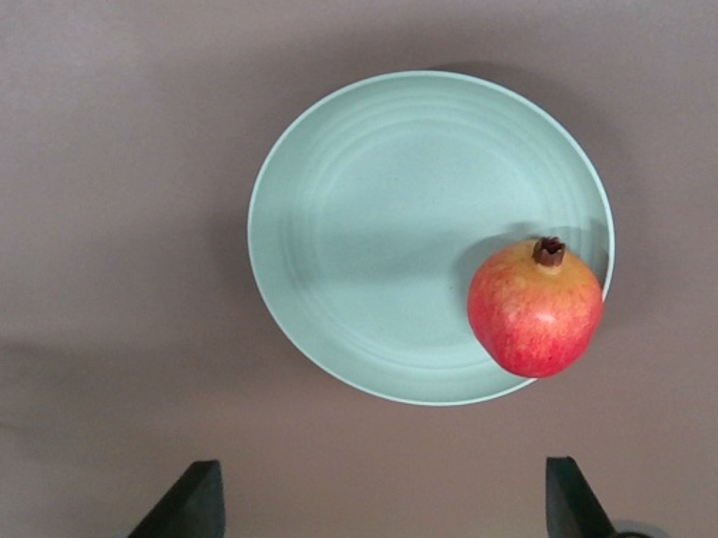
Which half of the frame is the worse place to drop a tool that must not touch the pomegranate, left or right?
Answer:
right
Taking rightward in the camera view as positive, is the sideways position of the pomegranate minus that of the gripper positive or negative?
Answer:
positive
